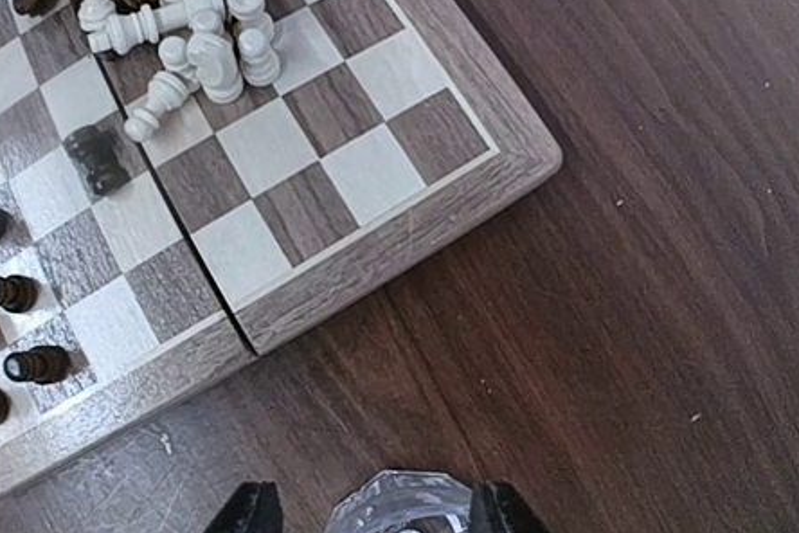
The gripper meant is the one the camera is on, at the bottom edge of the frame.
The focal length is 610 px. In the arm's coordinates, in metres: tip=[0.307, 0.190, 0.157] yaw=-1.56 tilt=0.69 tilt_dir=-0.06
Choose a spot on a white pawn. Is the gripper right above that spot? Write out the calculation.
White pawn: pixel (258, 56)
Where the gripper would land: (353, 422)
Offset right in the image: about -0.035 m
Offset up in the image: about 0.134 m
Image right, in the arm's axes = (cos(yaw), sin(yaw)) = (cos(-1.56), sin(-1.56)) = (0.011, -1.000)
Image up, in the arm's axes = (-sin(yaw), cos(yaw)) = (1.000, 0.011)
Move = offset right * image right + offset up * image up = -0.035 * (0.011, -1.000) + 0.134 * (1.000, 0.011) = (0.134, 0.036) m
New position = tip + move = (0.307, 0.190) + (0.134, 0.036) = (0.441, 0.226) m
Distance to move = sqrt(0.134^2 + 0.036^2) = 0.139 m
Lined up (within 0.02 m)? 0.139 >= 0.02, so no
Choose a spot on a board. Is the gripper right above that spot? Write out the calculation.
Board: pixel (270, 206)
Where the gripper would land: (353, 422)
Offset right in the image: about -0.030 m
Offset up in the image: about 0.083 m
Image right, in the arm's axes = (cos(yaw), sin(yaw)) = (cos(-1.56), sin(-1.56)) = (0.011, -1.000)
Image up, in the arm's axes = (-sin(yaw), cos(yaw)) = (1.000, 0.011)
Move = offset right * image right + offset up * image up = -0.030 * (0.011, -1.000) + 0.083 * (1.000, 0.011) = (0.083, 0.031) m
New position = tip + move = (0.307, 0.190) + (0.083, 0.031) = (0.390, 0.221) m
Distance to move = sqrt(0.083^2 + 0.031^2) = 0.089 m
Lined up (within 0.02 m)? 0.089 >= 0.02, so no
